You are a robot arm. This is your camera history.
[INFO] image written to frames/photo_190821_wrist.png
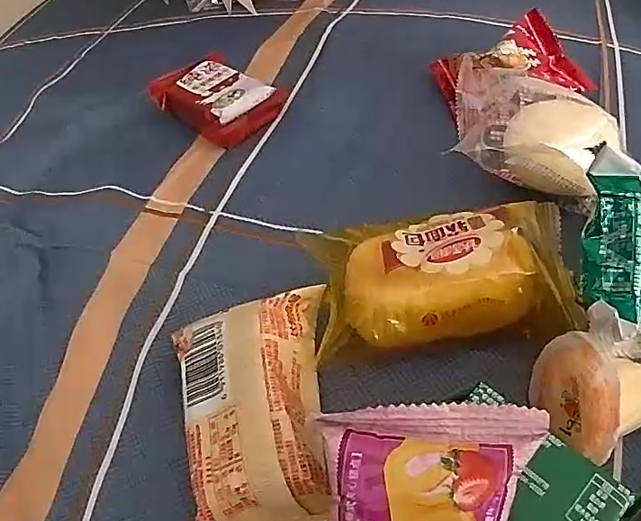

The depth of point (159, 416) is 214 mm.
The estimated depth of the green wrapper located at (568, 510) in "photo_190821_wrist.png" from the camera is 146 mm.
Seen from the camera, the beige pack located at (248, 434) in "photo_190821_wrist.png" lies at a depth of 168 mm.
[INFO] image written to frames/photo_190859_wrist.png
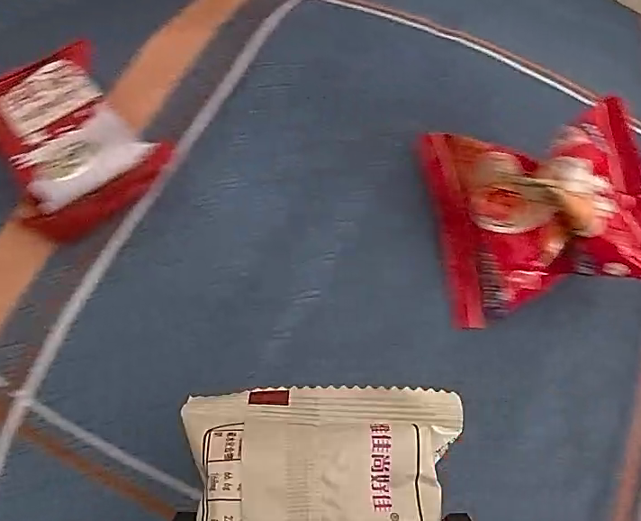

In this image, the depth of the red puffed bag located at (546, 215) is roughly 163 mm.
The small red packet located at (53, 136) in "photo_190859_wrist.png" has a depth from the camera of 167 mm.
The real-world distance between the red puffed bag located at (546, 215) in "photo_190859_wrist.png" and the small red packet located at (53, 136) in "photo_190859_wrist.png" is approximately 160 mm.
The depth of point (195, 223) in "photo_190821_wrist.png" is 281 mm.
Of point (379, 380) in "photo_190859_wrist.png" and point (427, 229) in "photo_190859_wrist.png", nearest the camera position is point (379, 380) in "photo_190859_wrist.png".
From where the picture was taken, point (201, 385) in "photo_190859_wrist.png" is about 154 mm away.
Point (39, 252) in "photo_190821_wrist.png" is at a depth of 288 mm.
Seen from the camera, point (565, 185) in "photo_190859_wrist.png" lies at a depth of 156 mm.
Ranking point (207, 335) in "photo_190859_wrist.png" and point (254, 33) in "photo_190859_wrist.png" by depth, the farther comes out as point (254, 33) in "photo_190859_wrist.png".
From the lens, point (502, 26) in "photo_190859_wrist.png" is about 268 mm away.
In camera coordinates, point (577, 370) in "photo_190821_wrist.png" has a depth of 170 mm.
